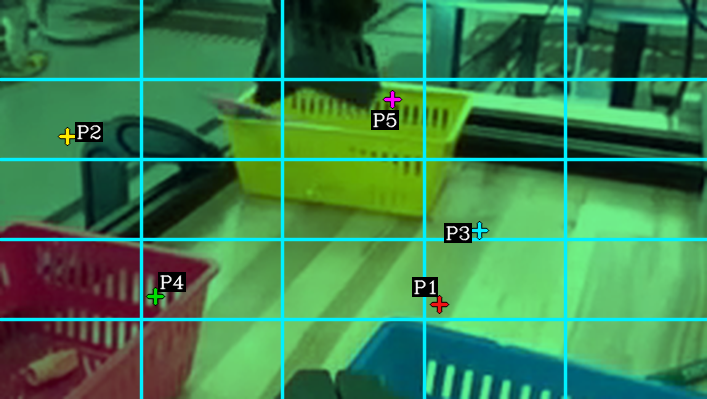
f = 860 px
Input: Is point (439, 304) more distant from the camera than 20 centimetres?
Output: yes
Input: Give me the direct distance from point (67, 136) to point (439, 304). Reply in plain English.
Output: Roughly 292.3 centimetres in a straight line.
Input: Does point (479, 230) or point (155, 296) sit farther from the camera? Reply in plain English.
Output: The farther one is point (479, 230).
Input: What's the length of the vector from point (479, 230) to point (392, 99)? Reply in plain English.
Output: Around 13.5 centimetres, point to point.
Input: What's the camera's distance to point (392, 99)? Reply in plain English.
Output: 62.9 centimetres from the camera.
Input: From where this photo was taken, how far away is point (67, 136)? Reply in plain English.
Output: About 314.2 centimetres from the camera.
